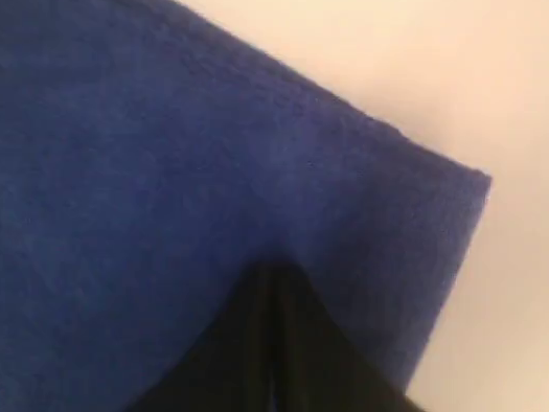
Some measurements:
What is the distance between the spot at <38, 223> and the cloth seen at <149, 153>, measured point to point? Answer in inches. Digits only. 1.1
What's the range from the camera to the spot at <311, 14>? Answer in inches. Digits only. 5.0
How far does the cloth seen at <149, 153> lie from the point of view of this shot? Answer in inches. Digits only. 4.6
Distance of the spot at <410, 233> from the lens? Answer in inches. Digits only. 5.1
